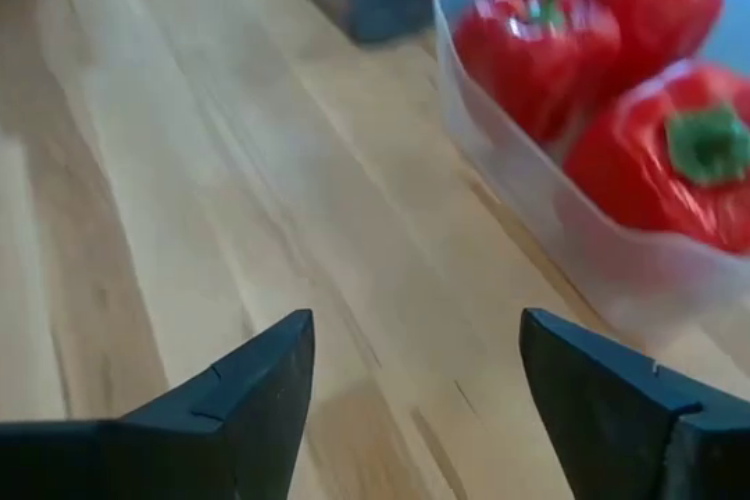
Q1. From the tips of the fingers, how far is it to the small red pepper at 695,160?
A1. 4.6 inches

